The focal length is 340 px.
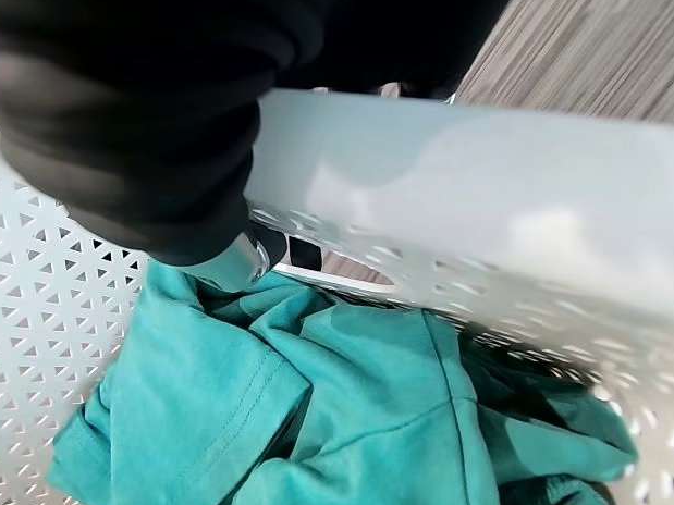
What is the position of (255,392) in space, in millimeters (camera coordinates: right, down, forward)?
(-33, 56, 134)

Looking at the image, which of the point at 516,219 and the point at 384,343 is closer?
the point at 516,219

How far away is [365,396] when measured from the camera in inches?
4.64

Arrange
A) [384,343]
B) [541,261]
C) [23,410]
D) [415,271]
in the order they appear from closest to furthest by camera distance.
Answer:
[541,261] < [415,271] < [384,343] < [23,410]

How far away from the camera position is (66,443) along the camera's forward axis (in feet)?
0.630

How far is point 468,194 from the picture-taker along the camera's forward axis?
0.066 metres

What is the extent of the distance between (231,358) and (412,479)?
83mm

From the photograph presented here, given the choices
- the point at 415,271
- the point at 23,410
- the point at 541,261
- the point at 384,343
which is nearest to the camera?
the point at 541,261

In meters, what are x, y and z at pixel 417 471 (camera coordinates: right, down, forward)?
(0.025, 0.069, 0.106)

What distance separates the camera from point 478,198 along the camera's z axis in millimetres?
65

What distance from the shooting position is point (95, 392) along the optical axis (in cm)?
19.5

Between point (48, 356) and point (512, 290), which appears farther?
point (48, 356)

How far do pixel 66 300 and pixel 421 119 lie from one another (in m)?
0.199

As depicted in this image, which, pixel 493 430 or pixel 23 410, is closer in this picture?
pixel 493 430

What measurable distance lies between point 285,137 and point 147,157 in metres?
0.029

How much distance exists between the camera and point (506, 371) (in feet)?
0.520

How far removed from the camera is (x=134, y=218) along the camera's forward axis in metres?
0.071

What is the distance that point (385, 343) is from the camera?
0.419 feet

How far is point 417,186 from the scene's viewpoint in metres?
0.069

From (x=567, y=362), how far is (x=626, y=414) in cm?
2.7

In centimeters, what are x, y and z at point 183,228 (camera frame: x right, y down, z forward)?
(-3.6, -0.6, 7.8)

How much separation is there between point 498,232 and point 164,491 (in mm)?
172

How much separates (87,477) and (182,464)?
0.122 meters
